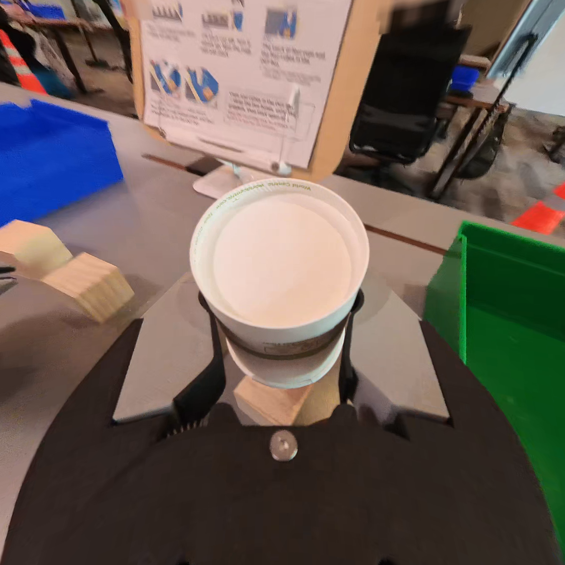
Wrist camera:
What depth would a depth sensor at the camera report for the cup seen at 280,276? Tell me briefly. That's 83 mm.
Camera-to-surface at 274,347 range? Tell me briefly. 87 mm from the camera.
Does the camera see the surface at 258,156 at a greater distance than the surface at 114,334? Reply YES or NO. YES
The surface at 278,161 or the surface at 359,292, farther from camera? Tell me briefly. I think the surface at 278,161.
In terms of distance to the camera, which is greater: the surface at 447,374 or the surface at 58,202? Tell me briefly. The surface at 58,202 is the farther one.
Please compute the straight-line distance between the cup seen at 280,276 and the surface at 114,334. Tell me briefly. Just about 271 mm.
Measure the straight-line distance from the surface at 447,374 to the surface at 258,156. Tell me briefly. They're about 336 mm apart.
